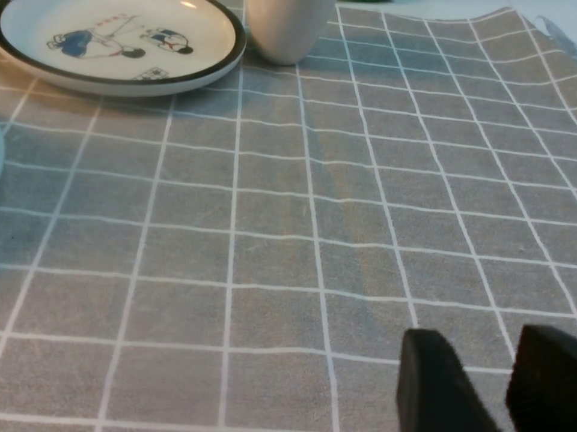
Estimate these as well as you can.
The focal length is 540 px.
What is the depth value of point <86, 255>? Approx. 275 millimeters
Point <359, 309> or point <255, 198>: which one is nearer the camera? Point <359, 309>
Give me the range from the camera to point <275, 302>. Approx. 273 millimeters
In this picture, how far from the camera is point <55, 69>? Approx. 362 millimeters
